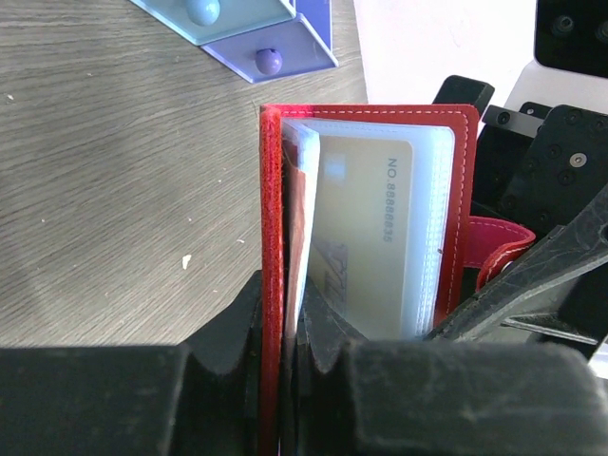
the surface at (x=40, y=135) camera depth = 6.9 in
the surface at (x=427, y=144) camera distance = 4.2 in
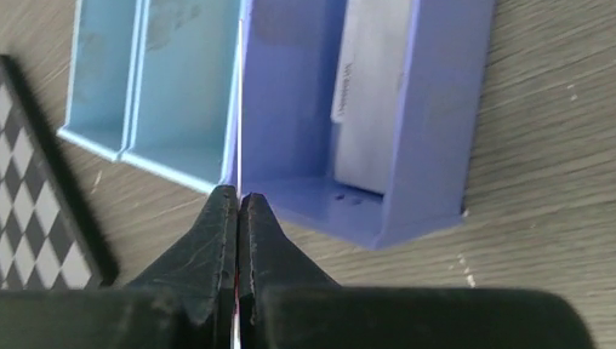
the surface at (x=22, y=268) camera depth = 18.8 in
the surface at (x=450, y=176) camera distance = 8.4 in
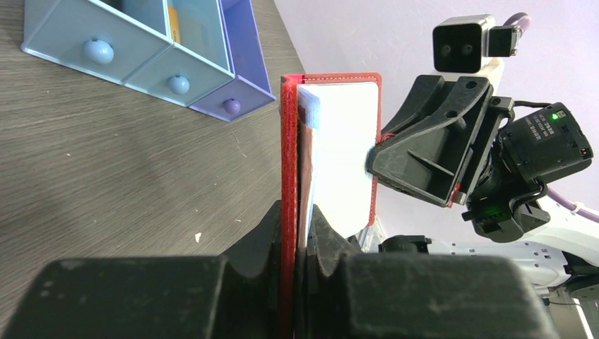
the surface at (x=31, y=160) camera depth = 8.0 in
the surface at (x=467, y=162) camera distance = 9.2 in
